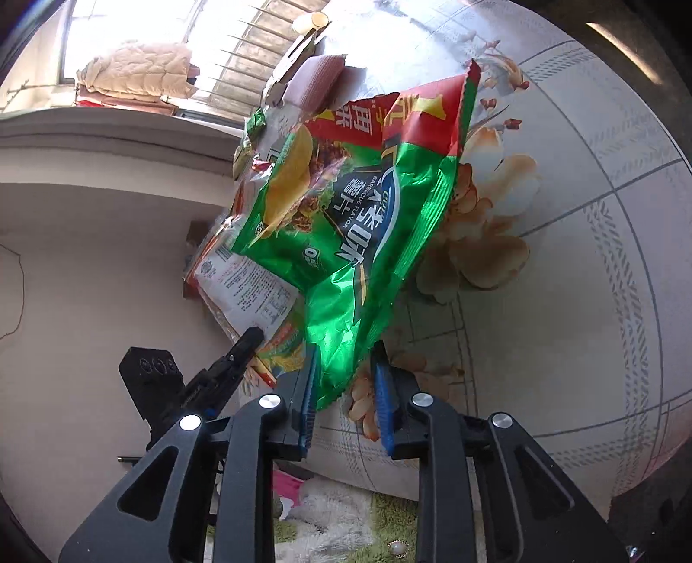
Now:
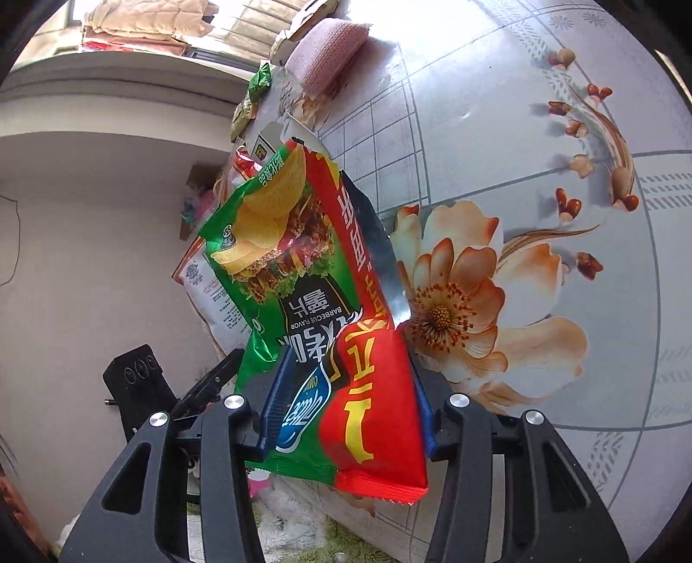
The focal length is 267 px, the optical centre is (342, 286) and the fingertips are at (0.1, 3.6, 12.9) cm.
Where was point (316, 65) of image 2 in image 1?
[310, 89]
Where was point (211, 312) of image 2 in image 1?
[226, 299]
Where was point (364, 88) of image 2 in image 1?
[349, 97]
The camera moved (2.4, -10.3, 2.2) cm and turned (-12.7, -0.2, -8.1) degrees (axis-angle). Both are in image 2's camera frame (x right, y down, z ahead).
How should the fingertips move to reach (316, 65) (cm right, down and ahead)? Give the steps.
Same point in image 1: (310, 89)
Lens distortion: too large to triangulate
Depth by eye ~ 19.2 cm
Right of the camera ~ -2.6 cm
Down from the camera ~ -21.4 cm
From the fingertips = (right, down, depth) - fingertips = (-2.6, -21.4, 19.2) - (0.1, 3.6, 12.9) = (-2.7, -25.0, 6.3) cm
Between the fingers? no
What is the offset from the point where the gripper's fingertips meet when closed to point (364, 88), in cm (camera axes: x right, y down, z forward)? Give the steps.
Same point in image 1: (349, 97)
Lens distortion: too large to triangulate
Depth by eye ~ 18.9 cm
Right of the camera ~ 1.9 cm
Down from the camera ~ -17.6 cm
From the fingertips = (right, down, depth) - fingertips = (1.9, -17.6, 18.9) - (0.1, 3.6, 12.9) = (1.8, -21.2, 6.0) cm
Between the fingers? no
